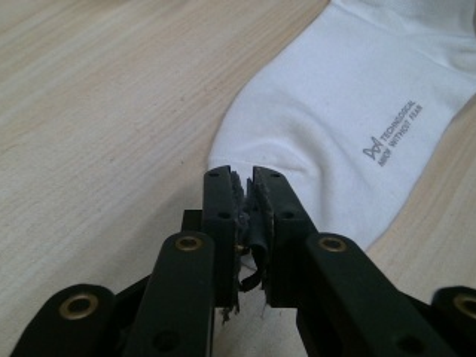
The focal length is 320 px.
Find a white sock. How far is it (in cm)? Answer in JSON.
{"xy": [339, 115], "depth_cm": 14.3}
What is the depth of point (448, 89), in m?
0.157
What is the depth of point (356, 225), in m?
0.123
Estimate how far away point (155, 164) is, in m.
0.120
